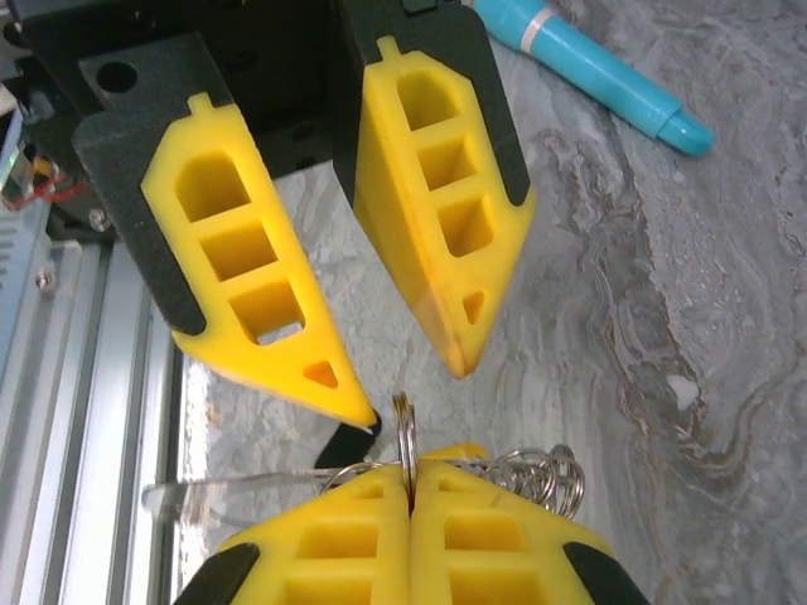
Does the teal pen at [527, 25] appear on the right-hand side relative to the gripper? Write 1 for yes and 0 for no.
1
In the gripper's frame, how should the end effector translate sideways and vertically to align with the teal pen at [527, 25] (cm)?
right 10.4 / up 10.8
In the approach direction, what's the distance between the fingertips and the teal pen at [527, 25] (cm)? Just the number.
40.2
